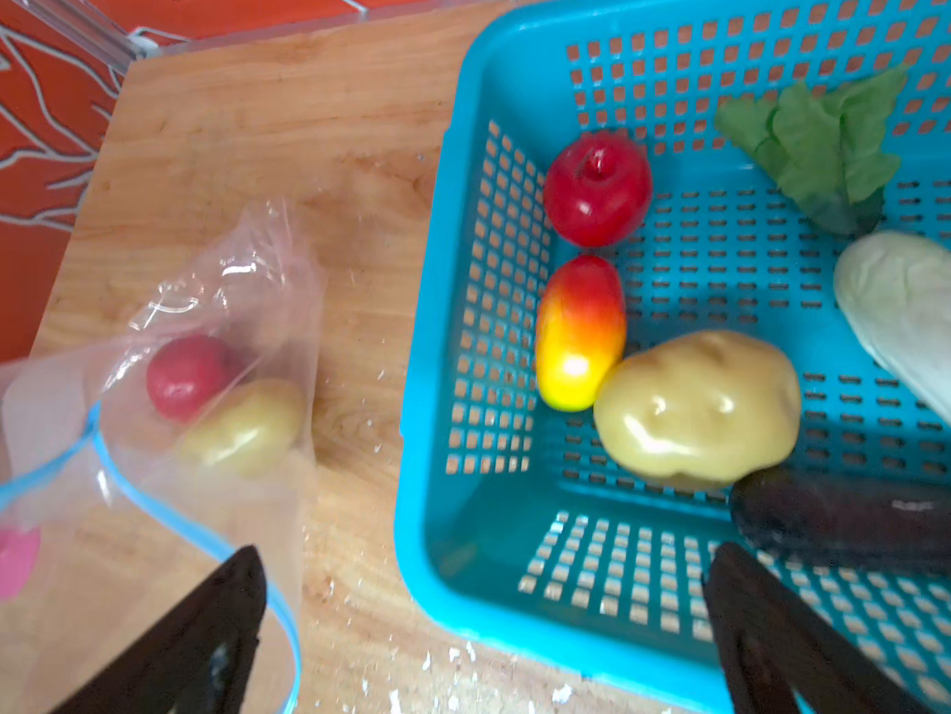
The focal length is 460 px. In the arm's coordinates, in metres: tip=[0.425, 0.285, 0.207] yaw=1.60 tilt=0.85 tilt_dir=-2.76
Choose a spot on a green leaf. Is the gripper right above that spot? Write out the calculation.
Green leaf: at (744, 116)
Spot straight below the gripper: (605, 499)
Error right in the image ≈ 0.093 m
Error up in the image ≈ 0.180 m
Image right, in the arm's axes = (cos(yaw), sin(yaw)) = (cos(1.60), sin(1.60)) = (-0.029, 1.000)
Image up, in the arm's axes = (-sin(yaw), cos(yaw)) = (-1.000, -0.029)
Move = error right * image right + error up * image up = 0.093 * (-0.029, 1.000) + 0.180 * (-1.000, -0.029) = (-0.183, 0.088) m
Goal = tip + move = (0.425, 0.285) + (-0.183, 0.088) = (0.242, 0.373) m
Length of the move = sqrt((-0.183)^2 + 0.088^2) = 0.203 m
Lined up (within 0.02 m)? 0.203 >= 0.02, so no
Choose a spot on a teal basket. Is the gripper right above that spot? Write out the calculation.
Teal basket: at (552, 555)
Spot straight below the gripper: (605, 499)
Error right in the image ≈ -0.018 m
Error up in the image ≈ -0.018 m
Image right, in the arm's axes = (cos(yaw), sin(yaw)) = (cos(1.60), sin(1.60)) = (-0.029, 1.000)
Image up, in the arm's axes = (-sin(yaw), cos(yaw)) = (-1.000, -0.029)
Move = error right * image right + error up * image up = -0.018 * (-0.029, 1.000) + (-0.018) * (-1.000, -0.029) = (0.019, -0.017) m
Goal = tip + move = (0.425, 0.285) + (0.019, -0.017) = (0.444, 0.268) m
Length of the move = sqrt(0.019^2 + (-0.017)^2) = 0.025 m
Lined up (within 0.02 m)? 0.025 >= 0.02, so no
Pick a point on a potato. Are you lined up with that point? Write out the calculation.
Potato: at (698, 407)
Spot straight below the gripper: (605, 499)
Error right in the image ≈ 0.051 m
Error up in the image ≈ 0.040 m
Image right, in the arm's axes = (cos(yaw), sin(yaw)) = (cos(1.60), sin(1.60)) = (-0.029, 1.000)
Image up, in the arm's axes = (-sin(yaw), cos(yaw)) = (-1.000, -0.029)
Move = error right * image right + error up * image up = 0.051 * (-0.029, 1.000) + 0.040 * (-1.000, -0.029) = (-0.041, 0.050) m
Goal = tip + move = (0.425, 0.285) + (-0.041, 0.050) = (0.384, 0.335) m
Length of the move = sqrt((-0.041)^2 + 0.050^2) = 0.065 m
Lined up (within 0.02 m)? 0.065 >= 0.02, so no
